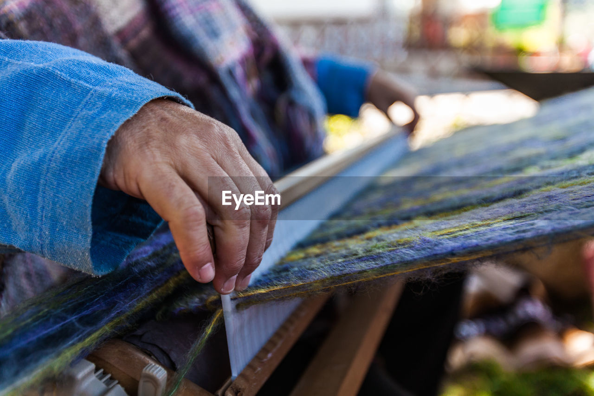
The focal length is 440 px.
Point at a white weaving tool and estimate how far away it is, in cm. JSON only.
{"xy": [299, 225], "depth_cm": 55.8}
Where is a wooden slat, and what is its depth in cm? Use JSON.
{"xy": [324, 169], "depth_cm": 63.5}
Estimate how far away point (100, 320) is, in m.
0.356
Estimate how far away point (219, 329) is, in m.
0.391
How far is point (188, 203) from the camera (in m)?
0.333
